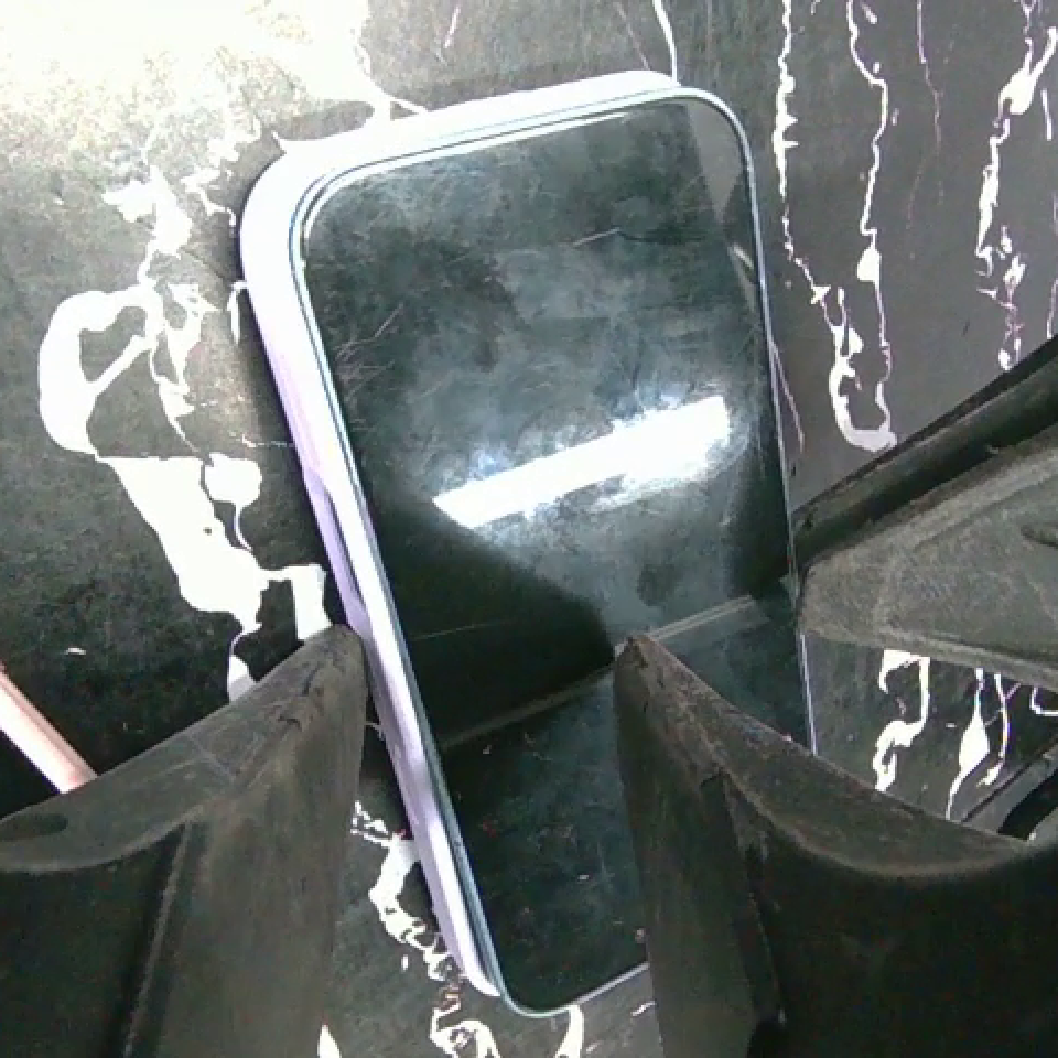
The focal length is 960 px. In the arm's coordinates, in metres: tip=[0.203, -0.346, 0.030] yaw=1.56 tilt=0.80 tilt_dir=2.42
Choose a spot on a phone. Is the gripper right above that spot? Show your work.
Phone: pixel (501, 243)
Spot straight below the gripper: (485, 651)
Offset right in the image ≈ 0.001 m
Offset up in the image ≈ 0.061 m
Image right, in the arm's axes = (cos(yaw), sin(yaw)) = (cos(1.56), sin(1.56)) = (0.011, 1.000)
Image up, in the arm's axes = (-sin(yaw), cos(yaw)) = (-1.000, 0.011)
Move = offset right * image right + offset up * image up = 0.001 * (0.011, 1.000) + 0.061 * (-1.000, 0.011) = (-0.061, 0.002) m
Goal = tip + move = (0.203, -0.346) + (-0.061, 0.002) = (0.142, -0.344) m
Length of the move = sqrt((-0.061)^2 + 0.002^2) = 0.061 m
Lined up (within 0.02 m)? 0.061 >= 0.02, so no
